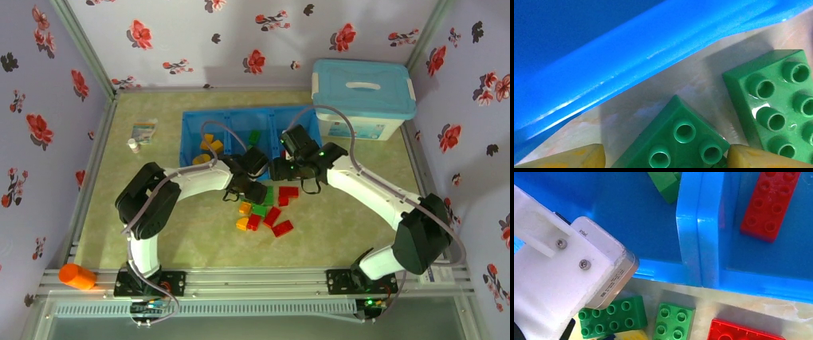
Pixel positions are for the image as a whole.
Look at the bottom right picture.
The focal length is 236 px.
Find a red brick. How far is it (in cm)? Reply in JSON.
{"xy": [771, 200], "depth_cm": 20.0}
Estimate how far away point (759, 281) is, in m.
0.167
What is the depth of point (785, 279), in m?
0.164
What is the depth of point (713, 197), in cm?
12.0
